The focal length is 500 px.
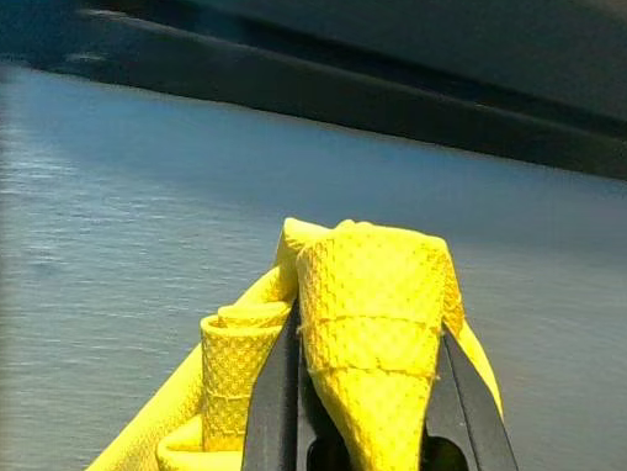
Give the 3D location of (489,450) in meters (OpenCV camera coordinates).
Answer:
(0.024, 0.029, 0.069)

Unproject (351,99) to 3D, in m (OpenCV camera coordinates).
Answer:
(0.021, -0.075, 0.271)

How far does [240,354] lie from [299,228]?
3.5cm

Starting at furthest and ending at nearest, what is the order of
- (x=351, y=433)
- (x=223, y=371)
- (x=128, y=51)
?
(x=128, y=51) → (x=223, y=371) → (x=351, y=433)

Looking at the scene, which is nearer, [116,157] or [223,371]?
[223,371]

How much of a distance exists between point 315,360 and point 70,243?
205 millimetres

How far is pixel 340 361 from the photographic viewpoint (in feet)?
0.222

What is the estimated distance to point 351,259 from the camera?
7.4cm

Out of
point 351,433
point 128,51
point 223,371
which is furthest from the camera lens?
point 128,51

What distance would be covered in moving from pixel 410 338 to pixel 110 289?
21.7cm

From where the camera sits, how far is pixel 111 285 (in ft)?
0.824

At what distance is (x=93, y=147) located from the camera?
0.223 meters

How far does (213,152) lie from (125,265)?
0.240ft

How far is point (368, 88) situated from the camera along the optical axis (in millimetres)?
273

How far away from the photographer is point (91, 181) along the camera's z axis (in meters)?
0.229

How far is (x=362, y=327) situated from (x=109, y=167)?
19.6 centimetres

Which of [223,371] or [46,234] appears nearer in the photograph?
[223,371]

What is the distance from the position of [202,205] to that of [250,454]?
19.8cm

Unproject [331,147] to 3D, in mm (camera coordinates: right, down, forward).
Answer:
(10, -48, 272)

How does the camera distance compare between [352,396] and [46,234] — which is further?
[46,234]

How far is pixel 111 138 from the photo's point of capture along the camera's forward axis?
0.225 metres

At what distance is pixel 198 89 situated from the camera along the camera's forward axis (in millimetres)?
234

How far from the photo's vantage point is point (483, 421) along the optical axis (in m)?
0.072
